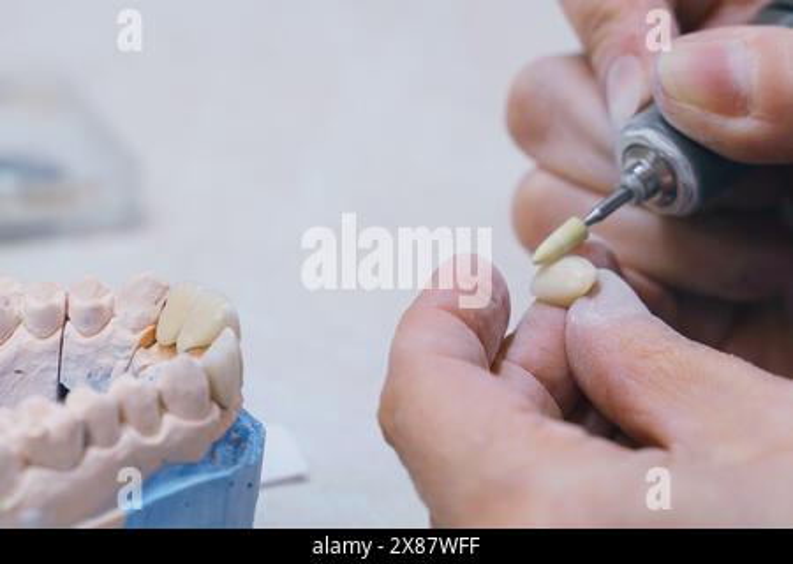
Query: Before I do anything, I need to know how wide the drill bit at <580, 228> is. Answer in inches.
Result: Around 0.2 in.
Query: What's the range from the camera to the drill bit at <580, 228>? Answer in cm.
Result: Around 32.0 cm.
